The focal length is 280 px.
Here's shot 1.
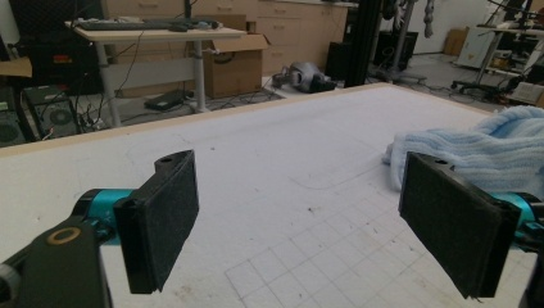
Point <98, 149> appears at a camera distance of 33.4 cm.
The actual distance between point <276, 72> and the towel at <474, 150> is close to 278.7 cm.
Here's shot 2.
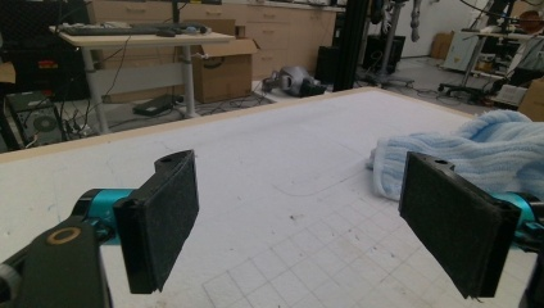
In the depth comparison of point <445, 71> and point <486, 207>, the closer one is point <486, 207>.
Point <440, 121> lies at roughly 52.6 cm from the camera.
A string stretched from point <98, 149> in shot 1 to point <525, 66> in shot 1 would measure 418.7 cm.
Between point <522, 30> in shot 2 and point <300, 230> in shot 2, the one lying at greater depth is point <522, 30> in shot 2.
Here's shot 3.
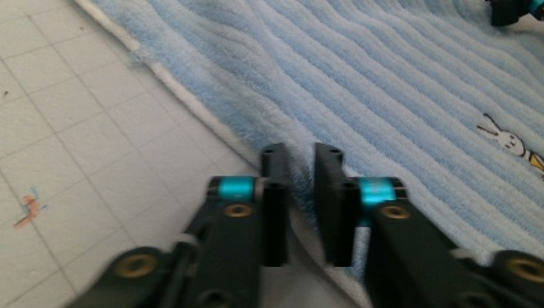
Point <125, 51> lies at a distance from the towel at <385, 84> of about 14.4 cm.
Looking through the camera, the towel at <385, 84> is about 16.7 cm away.
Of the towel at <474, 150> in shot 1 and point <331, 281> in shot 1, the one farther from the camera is the towel at <474, 150> in shot 1.
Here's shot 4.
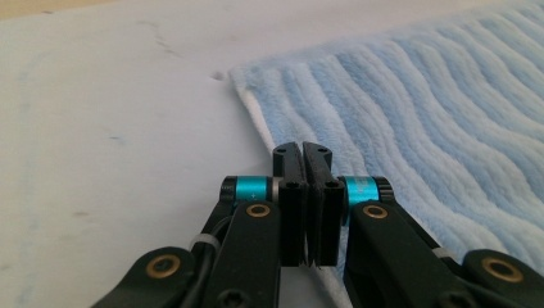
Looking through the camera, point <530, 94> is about 15.0 cm away.
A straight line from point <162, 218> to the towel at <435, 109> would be 13.3 cm long.
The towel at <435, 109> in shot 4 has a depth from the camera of 13.5 cm.
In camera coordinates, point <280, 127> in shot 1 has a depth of 42.7 cm.
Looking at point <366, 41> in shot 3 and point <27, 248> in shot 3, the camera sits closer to point <27, 248> in shot 3.
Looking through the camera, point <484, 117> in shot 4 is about 13.3 cm away.
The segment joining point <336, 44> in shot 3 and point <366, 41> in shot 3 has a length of 2.3 cm.
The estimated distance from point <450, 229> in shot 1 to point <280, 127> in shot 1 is 35.8 cm.
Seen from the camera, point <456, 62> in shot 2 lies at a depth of 381.6 cm.
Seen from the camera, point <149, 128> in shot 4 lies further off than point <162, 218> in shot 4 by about 2.2 cm.
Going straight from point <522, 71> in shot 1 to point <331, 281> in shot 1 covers 404.7 cm.
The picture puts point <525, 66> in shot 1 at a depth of 306.9 cm.
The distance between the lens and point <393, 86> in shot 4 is 14.4 cm.
